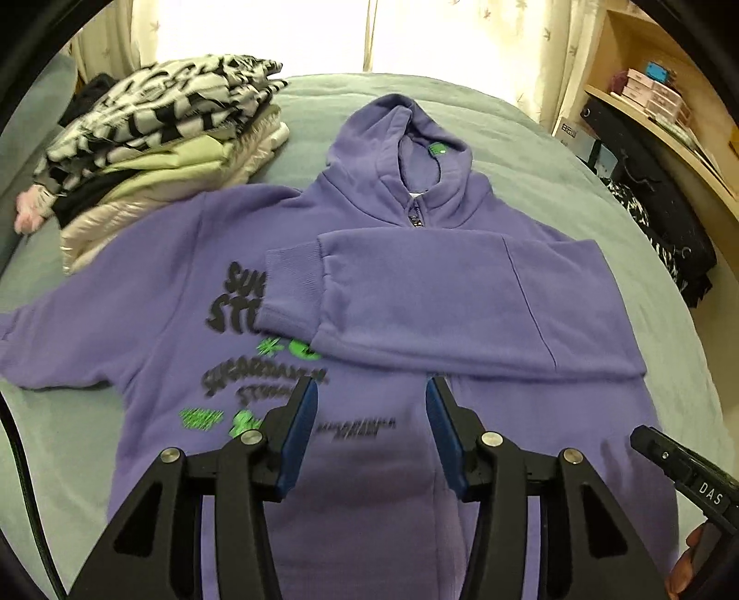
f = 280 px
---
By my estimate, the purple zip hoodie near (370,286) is 0.202 m from the camera.
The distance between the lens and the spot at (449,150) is 0.347 m.
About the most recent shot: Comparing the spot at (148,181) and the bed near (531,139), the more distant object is the bed near (531,139).
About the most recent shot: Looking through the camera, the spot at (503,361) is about 0.185 m away.
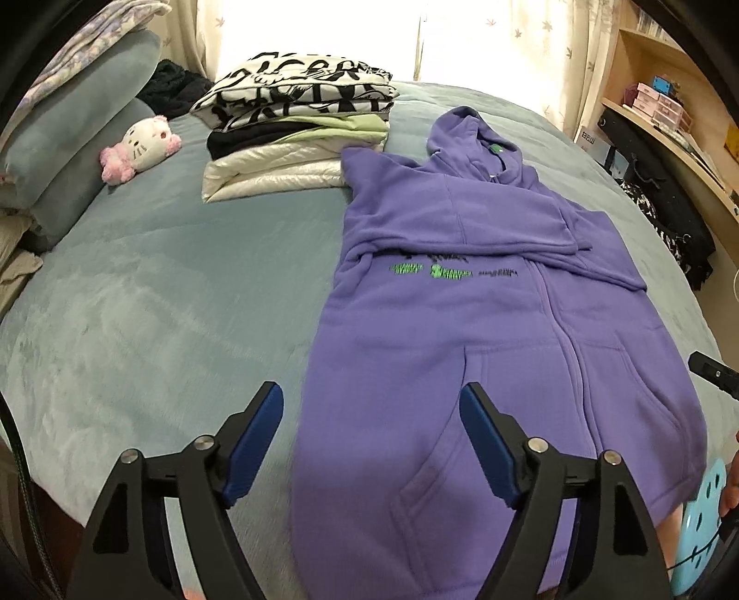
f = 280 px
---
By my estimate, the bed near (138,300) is 0.241 m from the camera.
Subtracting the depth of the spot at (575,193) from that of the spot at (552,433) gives -0.269 m.
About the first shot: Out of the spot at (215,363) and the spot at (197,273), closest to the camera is the spot at (215,363).
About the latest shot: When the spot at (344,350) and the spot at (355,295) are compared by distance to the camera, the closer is the spot at (344,350).
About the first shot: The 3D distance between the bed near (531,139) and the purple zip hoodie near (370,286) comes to 0.641 m.
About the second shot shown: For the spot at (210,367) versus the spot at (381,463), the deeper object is the spot at (210,367).
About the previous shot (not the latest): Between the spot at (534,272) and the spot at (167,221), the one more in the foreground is the spot at (167,221).
